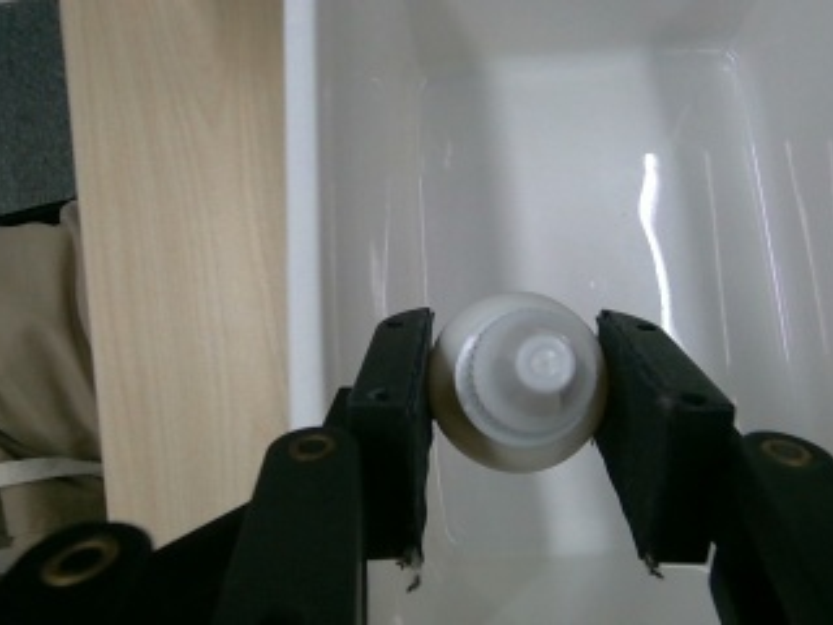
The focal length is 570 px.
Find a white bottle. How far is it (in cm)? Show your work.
Location: (516, 386)
Edges: (518, 295), (518, 470)
Size in the image = 470 − 295 = 175 px
Physical size ≈ 2.8 cm
Distance = focal length × physical size / size in the image = 570 × 2.8 / 175 = 9.1 cm
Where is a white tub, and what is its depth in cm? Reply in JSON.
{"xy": [717, 165], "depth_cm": 25.2}
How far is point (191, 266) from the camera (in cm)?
25.9
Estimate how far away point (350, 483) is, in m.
0.063
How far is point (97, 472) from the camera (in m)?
0.355
